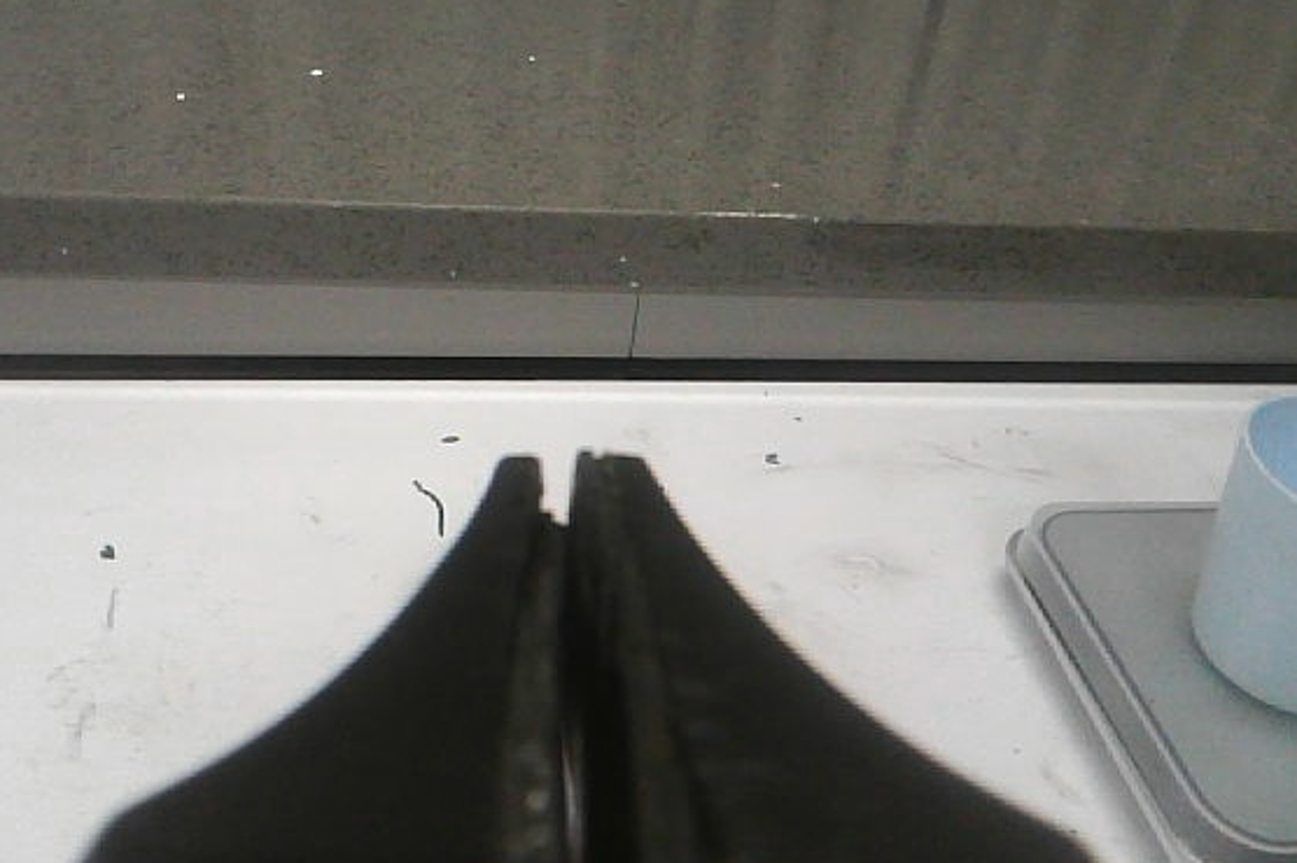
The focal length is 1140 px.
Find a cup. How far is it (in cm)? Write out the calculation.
Pixel: (1258, 602)
Edge pixels: (1257, 407), (1257, 698)
Size in pixels = 698 - 407 = 291 px
True size ~ 9.4 cm
Distance from the camera = focal length * true size / size in pixels = 1140 * 9.4 / 291 = 36.8 cm
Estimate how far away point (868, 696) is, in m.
0.410
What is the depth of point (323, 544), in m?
0.456
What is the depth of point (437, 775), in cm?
6.5
